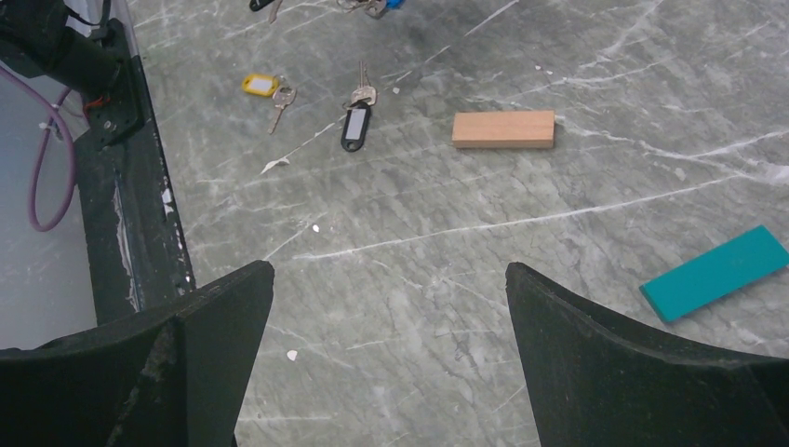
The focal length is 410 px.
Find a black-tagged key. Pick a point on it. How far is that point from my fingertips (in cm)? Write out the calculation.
Where the fingertips would meet: pixel (386, 272), depth ≈ 14.9 cm
Black-tagged key: pixel (360, 111), depth ≈ 36.7 cm
Forward = object depth - fingertip depth = 36.7 - 14.9 = 21.8 cm
Right of the fingertips ≈ -3.2 cm
Down from the fingertips ≈ -11.9 cm
Straight-line distance = √(forward² + right² + down²) = √(21.8² + (-3.2)² + (-11.9)²) = 25.0 cm
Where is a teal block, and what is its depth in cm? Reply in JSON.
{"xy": [752, 255], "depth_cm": 23.4}
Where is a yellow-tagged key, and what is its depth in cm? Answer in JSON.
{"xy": [259, 84], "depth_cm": 42.2}
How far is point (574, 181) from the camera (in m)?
0.291
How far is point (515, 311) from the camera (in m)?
0.138
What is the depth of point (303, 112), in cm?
39.5
